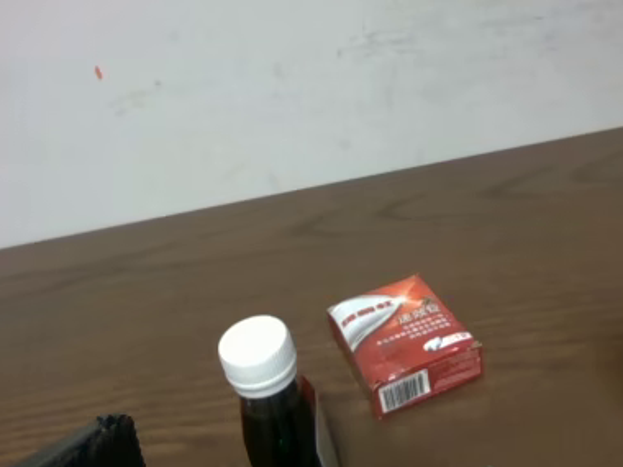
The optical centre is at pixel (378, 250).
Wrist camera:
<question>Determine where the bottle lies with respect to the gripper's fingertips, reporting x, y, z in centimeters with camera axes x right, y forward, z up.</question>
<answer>[-3.8, 13.6, -5.1]</answer>
